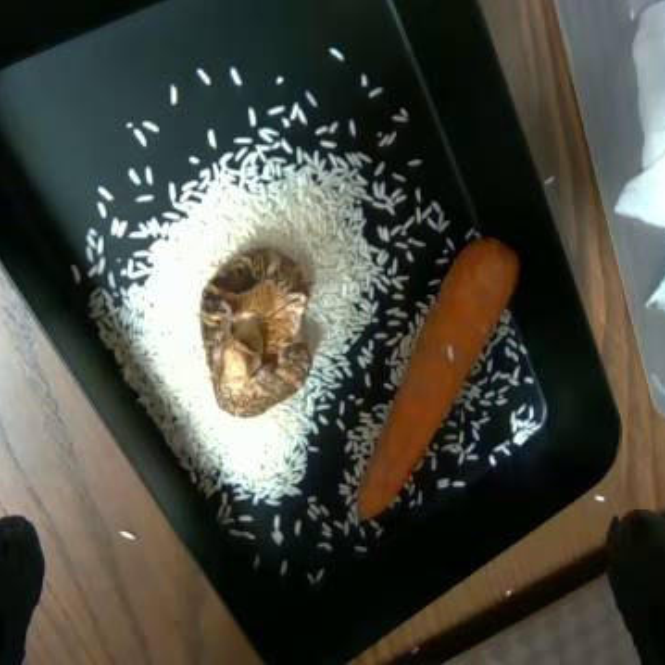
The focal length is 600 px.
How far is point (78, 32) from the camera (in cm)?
21.0
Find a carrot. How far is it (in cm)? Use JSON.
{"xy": [480, 278], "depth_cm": 25.1}
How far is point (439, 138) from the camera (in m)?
0.261
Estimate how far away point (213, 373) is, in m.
0.235
